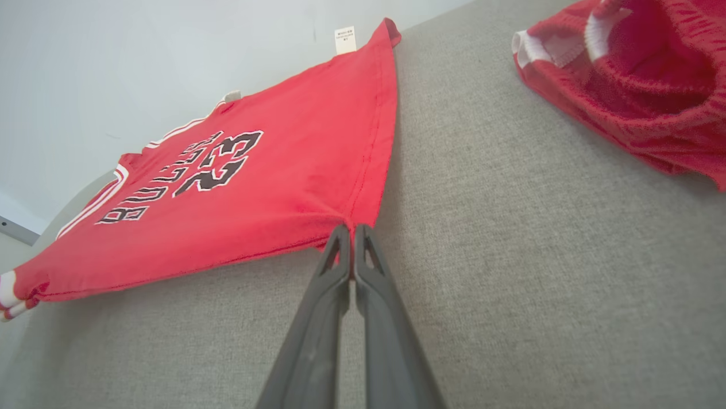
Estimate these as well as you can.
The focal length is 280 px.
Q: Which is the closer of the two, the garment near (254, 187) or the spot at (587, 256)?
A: the spot at (587, 256)
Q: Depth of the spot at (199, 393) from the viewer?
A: about 16.1 centimetres
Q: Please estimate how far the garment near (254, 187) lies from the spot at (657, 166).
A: about 22.2 centimetres
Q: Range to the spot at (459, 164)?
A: about 16.9 centimetres
